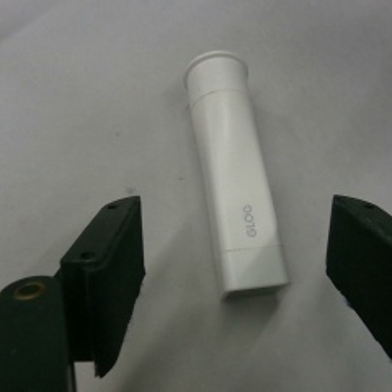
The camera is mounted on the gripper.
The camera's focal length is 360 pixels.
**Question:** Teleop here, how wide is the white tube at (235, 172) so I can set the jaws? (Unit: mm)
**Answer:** Approx. 20mm.

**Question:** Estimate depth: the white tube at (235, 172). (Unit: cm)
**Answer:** Approx. 11.6cm.

